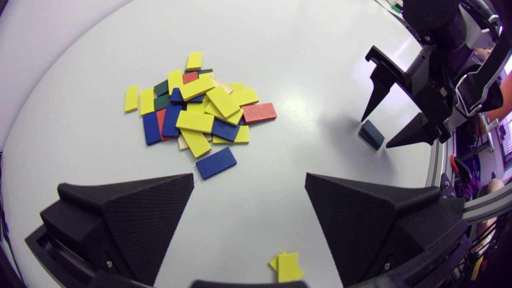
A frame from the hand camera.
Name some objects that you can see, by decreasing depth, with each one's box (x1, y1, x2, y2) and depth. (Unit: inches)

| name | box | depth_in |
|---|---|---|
| yellow block | [186, 52, 202, 71] | 9.7 |
| red block | [182, 72, 198, 84] | 9.2 |
| yellow block | [168, 70, 183, 92] | 9.1 |
| dark green block | [154, 80, 169, 96] | 9.0 |
| yellow block | [231, 88, 259, 106] | 8.9 |
| yellow block | [124, 85, 138, 112] | 8.8 |
| yellow block | [140, 88, 154, 116] | 8.8 |
| dark green block | [154, 95, 171, 111] | 8.7 |
| red block | [243, 103, 277, 124] | 8.7 |
| red block | [156, 108, 172, 141] | 8.4 |
| yellow block | [213, 125, 249, 144] | 8.3 |
| yellow block | [180, 78, 214, 101] | 8.3 |
| yellow block | [207, 86, 240, 118] | 8.2 |
| blue block | [211, 118, 240, 142] | 8.1 |
| blue block | [143, 112, 161, 146] | 8.0 |
| blue block | [162, 105, 182, 137] | 7.9 |
| yellow block | [176, 111, 214, 134] | 7.9 |
| yellow block | [180, 129, 211, 158] | 7.8 |
| blue block | [196, 147, 237, 180] | 7.7 |
| yellow block | [277, 253, 304, 283] | 5.8 |

